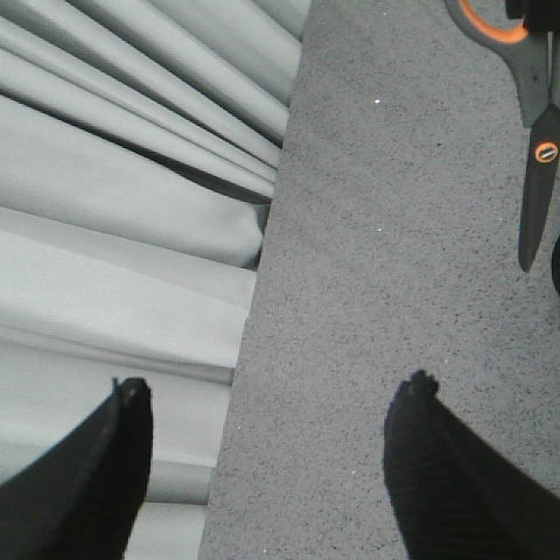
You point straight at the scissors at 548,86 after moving 14 cm to the right and 5 cm up.
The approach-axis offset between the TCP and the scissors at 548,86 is 19 cm.
